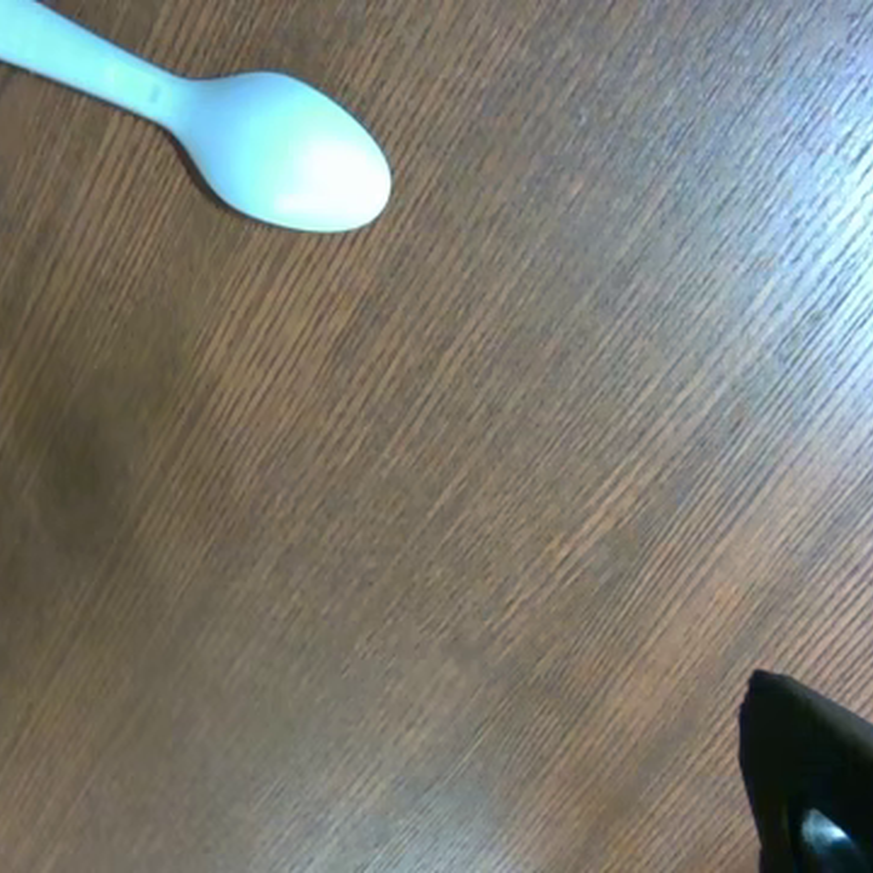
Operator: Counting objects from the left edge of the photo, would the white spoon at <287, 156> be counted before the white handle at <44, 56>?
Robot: no
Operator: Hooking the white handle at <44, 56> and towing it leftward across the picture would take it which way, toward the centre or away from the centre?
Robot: away from the centre
